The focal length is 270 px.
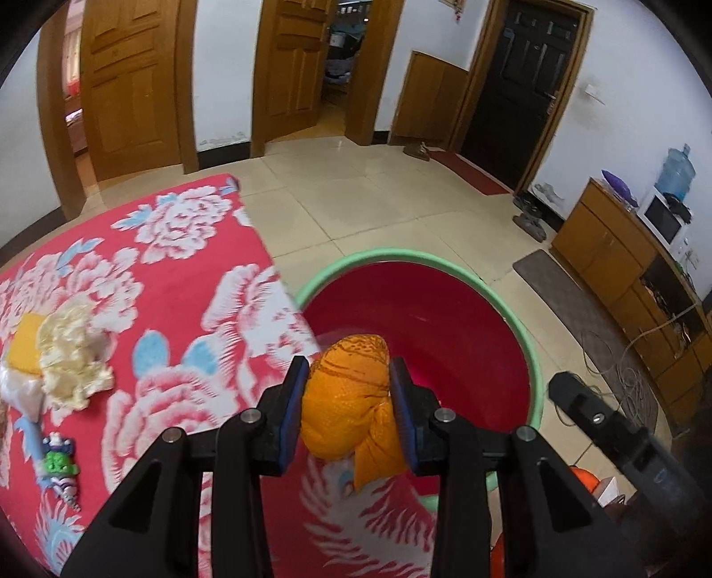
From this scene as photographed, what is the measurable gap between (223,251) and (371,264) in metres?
0.14

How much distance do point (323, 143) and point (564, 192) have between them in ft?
6.34

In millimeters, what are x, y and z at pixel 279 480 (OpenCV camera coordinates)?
(-41, 101, 120)

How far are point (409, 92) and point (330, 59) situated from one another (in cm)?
234.1

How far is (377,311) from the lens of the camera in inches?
12.68

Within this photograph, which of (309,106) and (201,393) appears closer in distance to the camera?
(201,393)

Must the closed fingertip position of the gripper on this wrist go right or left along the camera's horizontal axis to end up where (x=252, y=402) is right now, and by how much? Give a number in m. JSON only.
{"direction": "left", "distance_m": 0.060}

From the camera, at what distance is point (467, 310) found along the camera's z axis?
0.948 feet

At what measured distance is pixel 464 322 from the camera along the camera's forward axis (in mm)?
298

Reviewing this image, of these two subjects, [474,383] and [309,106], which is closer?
[474,383]

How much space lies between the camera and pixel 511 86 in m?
1.58

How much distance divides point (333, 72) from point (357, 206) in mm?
3012

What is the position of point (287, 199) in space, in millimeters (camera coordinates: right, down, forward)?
(-325, -467, 1265)

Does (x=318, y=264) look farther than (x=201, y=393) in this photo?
Yes

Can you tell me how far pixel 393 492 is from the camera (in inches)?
4.89

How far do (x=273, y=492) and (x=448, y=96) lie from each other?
8.908ft

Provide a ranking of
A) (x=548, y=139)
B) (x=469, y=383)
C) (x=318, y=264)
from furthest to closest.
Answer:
(x=548, y=139)
(x=318, y=264)
(x=469, y=383)

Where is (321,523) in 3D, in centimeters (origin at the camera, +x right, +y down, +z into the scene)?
(-1.7, 12.3, 10.7)

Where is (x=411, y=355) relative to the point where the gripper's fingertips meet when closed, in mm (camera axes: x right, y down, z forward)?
(85, 55, 261)

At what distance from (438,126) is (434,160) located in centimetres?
46.2

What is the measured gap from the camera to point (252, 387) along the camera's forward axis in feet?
0.50

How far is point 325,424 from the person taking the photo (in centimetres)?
9.6

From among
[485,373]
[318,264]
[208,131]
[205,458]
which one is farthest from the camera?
[208,131]

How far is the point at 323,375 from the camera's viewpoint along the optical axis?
0.345 feet

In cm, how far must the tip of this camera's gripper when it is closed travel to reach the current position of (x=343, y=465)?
6.1

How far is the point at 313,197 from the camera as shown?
131.0 cm

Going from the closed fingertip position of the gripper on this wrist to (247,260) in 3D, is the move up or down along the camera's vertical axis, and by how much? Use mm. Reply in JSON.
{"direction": "up", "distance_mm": 64}
